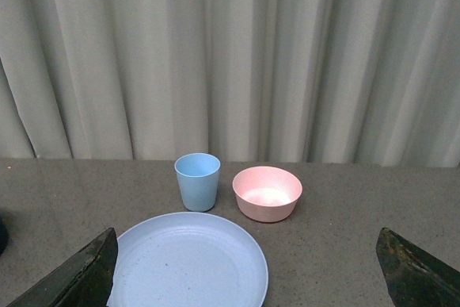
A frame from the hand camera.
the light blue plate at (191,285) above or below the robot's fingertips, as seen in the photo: Below.
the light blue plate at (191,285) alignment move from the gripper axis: Left 4.0 cm, then down 27.3 cm.
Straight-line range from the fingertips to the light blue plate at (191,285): 34.1 cm.
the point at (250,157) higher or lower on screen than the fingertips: Higher.
